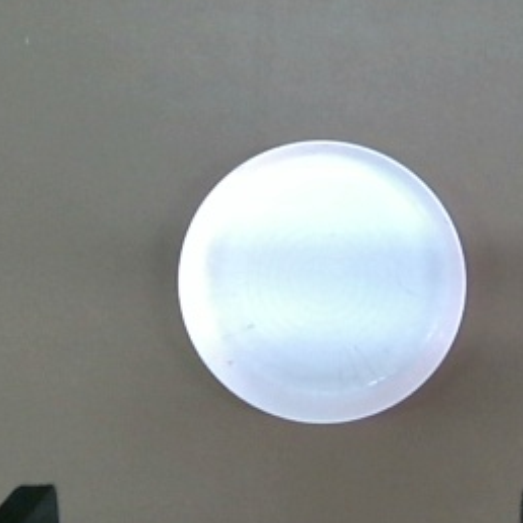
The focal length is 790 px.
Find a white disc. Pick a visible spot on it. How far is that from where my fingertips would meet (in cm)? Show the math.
Where the fingertips would meet: at (297, 509), depth: about 16.4 cm
White disc: at (319, 266), depth: about 51.8 cm
Forward = object depth - fingertip depth = 51.8 - 16.4 = 35.4 cm
Right of the fingertips: about -0.9 cm
Down from the fingertips: about -3.2 cm
Total distance = sqrt(forward^2 + right^2 + down^2) = sqrt(35.4^2 + (-0.9)^2 + (-3.2)^2) = 35.6 cm
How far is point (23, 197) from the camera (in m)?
0.521
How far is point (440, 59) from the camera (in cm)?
50.6
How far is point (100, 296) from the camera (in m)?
0.528
